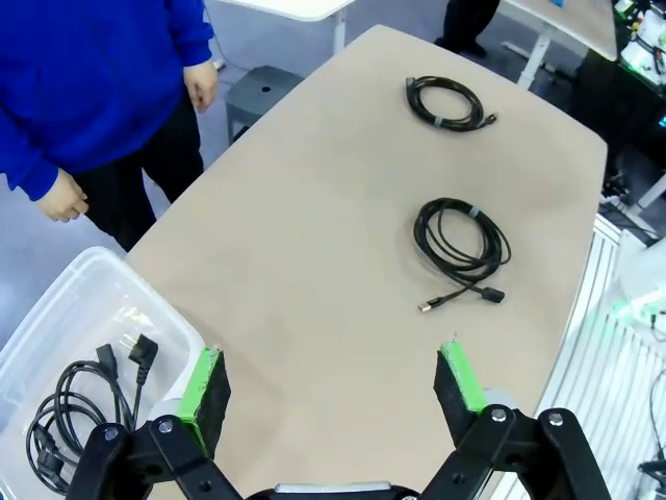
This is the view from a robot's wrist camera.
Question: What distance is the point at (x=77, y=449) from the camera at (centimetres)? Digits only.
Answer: 33.9

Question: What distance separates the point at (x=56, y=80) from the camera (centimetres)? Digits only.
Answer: 42.3

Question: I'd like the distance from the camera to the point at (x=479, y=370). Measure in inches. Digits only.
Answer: 17.6

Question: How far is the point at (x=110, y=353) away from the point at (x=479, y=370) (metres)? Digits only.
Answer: 0.472

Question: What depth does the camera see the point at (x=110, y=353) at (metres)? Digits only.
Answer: 0.408

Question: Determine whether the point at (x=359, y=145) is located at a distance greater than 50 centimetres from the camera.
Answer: Yes.

